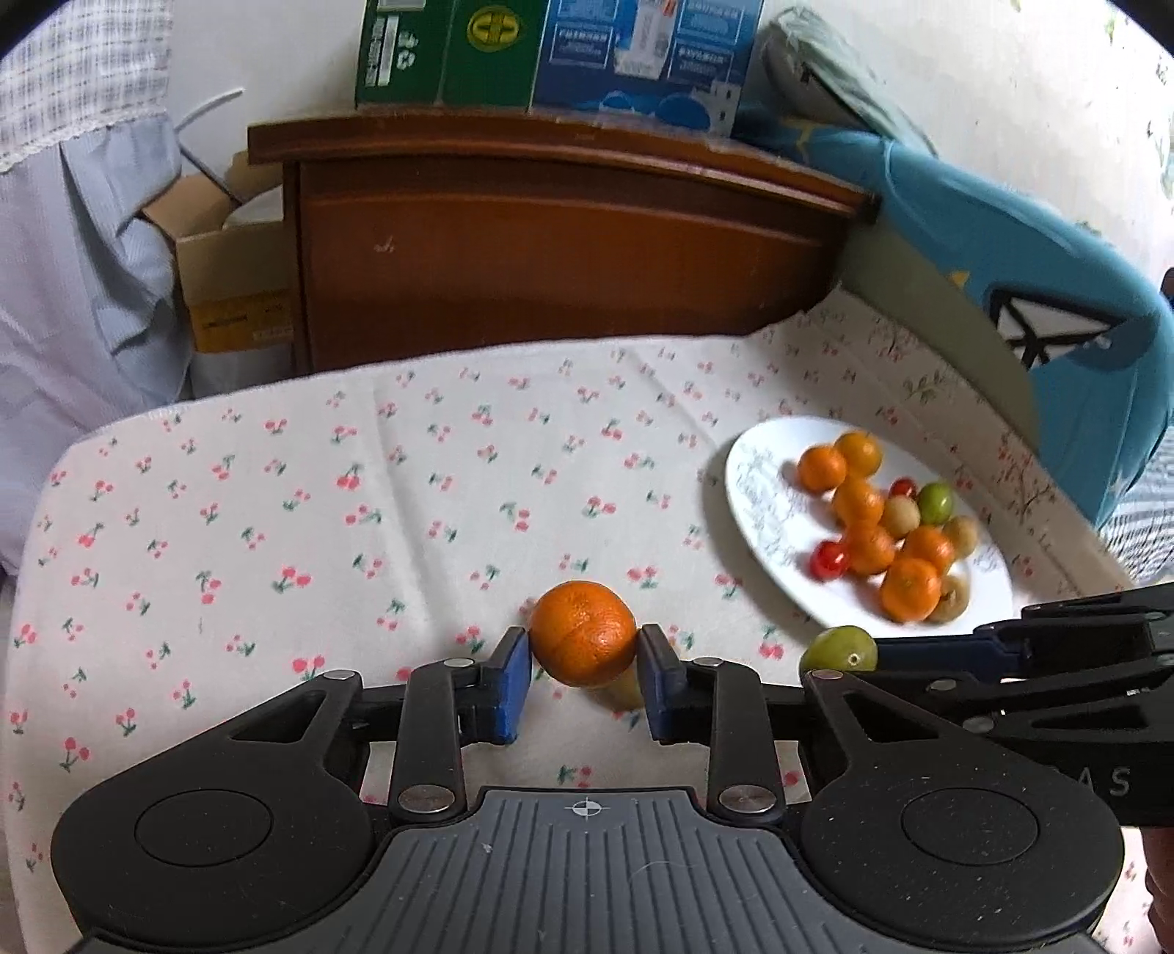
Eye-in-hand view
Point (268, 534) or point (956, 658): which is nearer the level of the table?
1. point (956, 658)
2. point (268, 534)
2
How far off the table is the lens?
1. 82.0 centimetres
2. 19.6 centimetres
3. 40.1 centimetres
2
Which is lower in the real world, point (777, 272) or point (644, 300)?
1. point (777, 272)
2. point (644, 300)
2
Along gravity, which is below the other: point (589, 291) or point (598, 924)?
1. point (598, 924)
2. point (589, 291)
2
